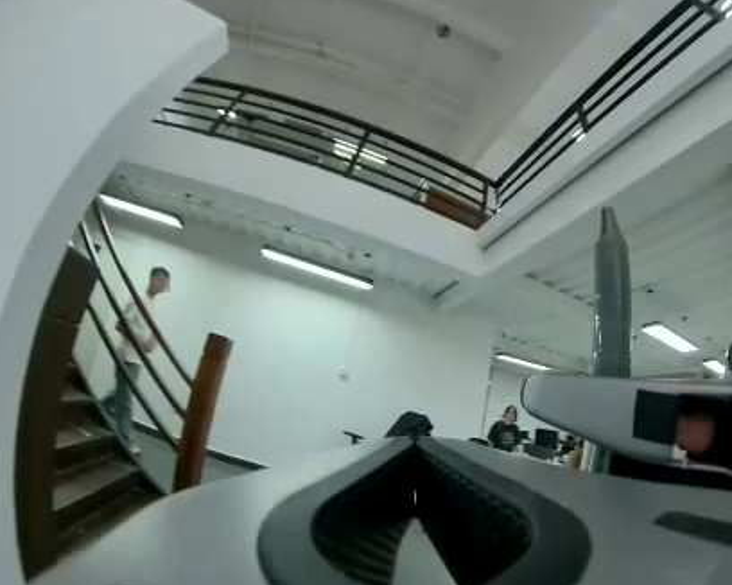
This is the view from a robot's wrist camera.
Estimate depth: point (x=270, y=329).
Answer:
It's roughly 309 cm from the lens.
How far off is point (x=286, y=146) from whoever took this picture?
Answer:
Somewhere near 257 cm.
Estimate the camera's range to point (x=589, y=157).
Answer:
112 cm from the camera.
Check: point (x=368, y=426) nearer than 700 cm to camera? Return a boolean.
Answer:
true
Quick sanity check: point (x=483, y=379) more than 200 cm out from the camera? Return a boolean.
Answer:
true
